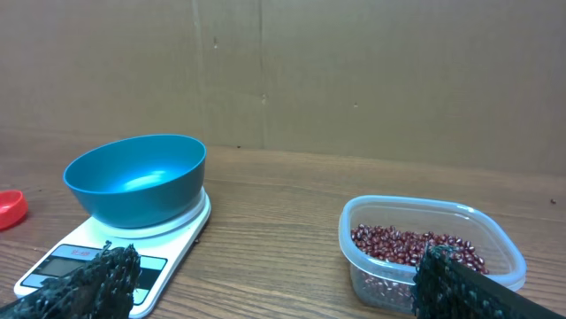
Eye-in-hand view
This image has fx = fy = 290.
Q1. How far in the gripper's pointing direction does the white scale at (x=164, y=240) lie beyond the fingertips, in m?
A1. 0.199 m

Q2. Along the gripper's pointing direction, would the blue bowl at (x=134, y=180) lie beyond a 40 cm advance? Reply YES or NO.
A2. NO

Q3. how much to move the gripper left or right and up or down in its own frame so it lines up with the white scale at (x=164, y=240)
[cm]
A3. left: 14.1 cm, down: 16.1 cm

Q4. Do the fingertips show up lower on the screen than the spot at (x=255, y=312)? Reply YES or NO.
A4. NO

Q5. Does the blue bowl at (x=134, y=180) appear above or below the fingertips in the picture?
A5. above

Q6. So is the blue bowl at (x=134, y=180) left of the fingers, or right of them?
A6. left

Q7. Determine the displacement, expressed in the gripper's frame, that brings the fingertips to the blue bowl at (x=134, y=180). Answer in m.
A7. left: 0.221 m, down: 0.137 m, forward: 0.304 m

